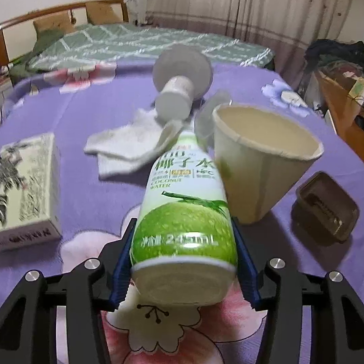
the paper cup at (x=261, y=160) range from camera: 11.9cm
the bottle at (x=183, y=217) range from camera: 9.5cm
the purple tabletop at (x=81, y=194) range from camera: 18.3cm
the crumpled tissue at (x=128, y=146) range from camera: 22.3cm
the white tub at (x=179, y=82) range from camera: 26.4cm
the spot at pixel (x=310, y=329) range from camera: 11.0cm
